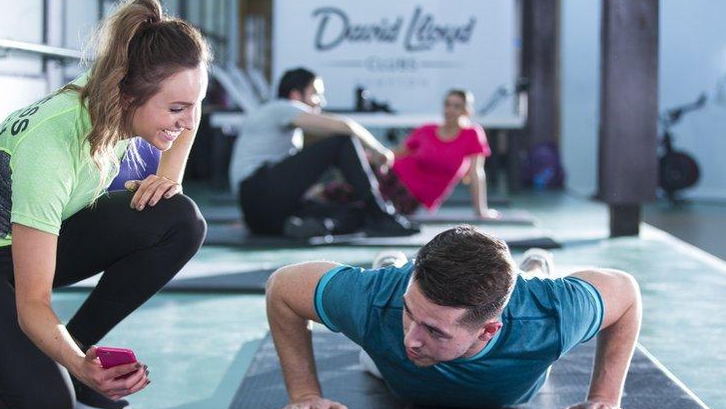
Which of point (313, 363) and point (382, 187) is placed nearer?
point (313, 363)

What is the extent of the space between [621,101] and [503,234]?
1.01 metres

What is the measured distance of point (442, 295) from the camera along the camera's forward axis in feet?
6.17

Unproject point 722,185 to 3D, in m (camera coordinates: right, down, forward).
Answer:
(3.79, -0.20, 12.20)

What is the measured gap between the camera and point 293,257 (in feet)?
17.1

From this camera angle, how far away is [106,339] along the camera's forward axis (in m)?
3.31

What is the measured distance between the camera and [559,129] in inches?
522

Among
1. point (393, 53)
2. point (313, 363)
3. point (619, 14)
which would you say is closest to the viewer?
point (313, 363)

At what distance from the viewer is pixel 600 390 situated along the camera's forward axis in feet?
7.47

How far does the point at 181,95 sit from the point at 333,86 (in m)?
8.65

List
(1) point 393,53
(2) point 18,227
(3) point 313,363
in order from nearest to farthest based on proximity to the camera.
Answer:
(2) point 18,227
(3) point 313,363
(1) point 393,53

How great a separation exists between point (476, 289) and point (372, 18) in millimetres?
8986

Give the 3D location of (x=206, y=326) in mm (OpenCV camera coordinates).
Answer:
(-493, 383, 3598)

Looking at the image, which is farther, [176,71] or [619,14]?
[619,14]

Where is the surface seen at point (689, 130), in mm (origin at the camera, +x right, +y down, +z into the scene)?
(3435, -776, 12179)

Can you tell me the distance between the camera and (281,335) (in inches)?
90.0

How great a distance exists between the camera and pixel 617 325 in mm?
2246

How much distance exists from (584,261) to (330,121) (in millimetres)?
1370

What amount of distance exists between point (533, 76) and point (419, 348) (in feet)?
33.6

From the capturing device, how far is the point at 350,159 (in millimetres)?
5655

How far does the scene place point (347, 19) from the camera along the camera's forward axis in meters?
10.6

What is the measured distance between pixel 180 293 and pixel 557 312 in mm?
2406
